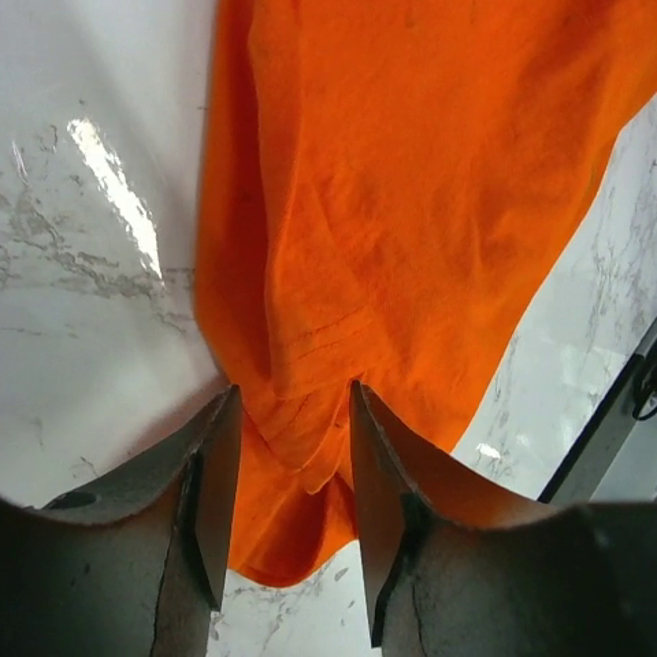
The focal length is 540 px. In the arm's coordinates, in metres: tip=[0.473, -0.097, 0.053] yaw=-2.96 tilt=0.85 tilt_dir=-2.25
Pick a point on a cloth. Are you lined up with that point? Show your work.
Cloth: pixel (407, 151)
Where the gripper would land if lowered vertically: (218, 356)
Gap right in the image ≈ 0.089 m
Gap up in the image ≈ 0.061 m
Image right, in the arm's axes = (cos(yaw), sin(yaw)) = (cos(-2.96), sin(-2.96)) = (-0.984, -0.181)
Image up, in the arm's axes = (-sin(yaw), cos(yaw)) = (0.181, -0.984)
Move = gap right × image right + gap up × image up = 0.089 × (-0.984, -0.181) + 0.061 × (0.181, -0.984) = (-0.077, -0.076) m
Goal = tip + move = (0.473, -0.097) + (-0.077, -0.076) = (0.396, -0.173) m
Distance to move = √((-0.077)² + (-0.076)²) = 0.108 m
Lined up (within 0.02 m)? 0.108 ≥ 0.02, so no
